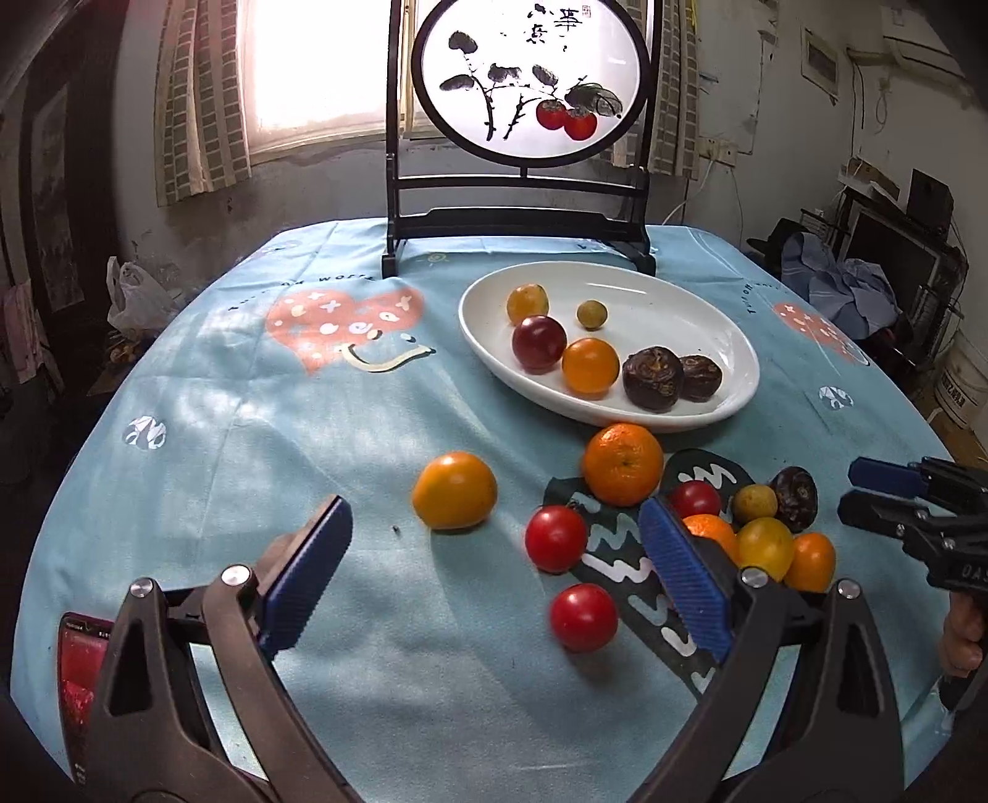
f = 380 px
Measured point to point, the mandarin near (x=623, y=463) and the orange tomato near (x=454, y=490) are 0.086 m apart.
Between the mandarin near (x=623, y=463) and the white oval plate near (x=673, y=296), the one that lies farther from the camera is the white oval plate.
The estimated width of the orange tomato near (x=454, y=490) is 0.043 m.
The depth at the black framed round screen near (x=531, y=80) is 0.360 m.
From the viewpoint of this photo, the orange tomato near (x=454, y=490) is 0.172 m away.
